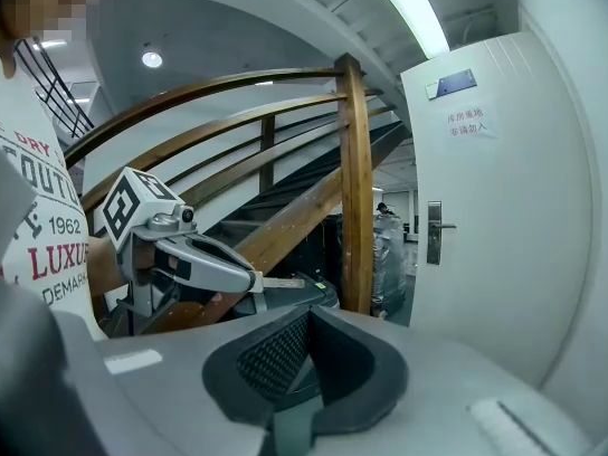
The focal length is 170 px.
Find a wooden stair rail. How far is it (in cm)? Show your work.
Position in the image: (357, 187)
Edge pixels: (342, 184), (371, 184)
Size in pixels = 371 − 342 = 29 px
Real size ≈ 19.6 cm
Distance from the camera = focal length × real size ÷ size in pixels = 170 × 19.6 ÷ 29 = 114.9 cm
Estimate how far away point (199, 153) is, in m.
1.54
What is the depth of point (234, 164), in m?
1.82
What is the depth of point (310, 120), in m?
2.61
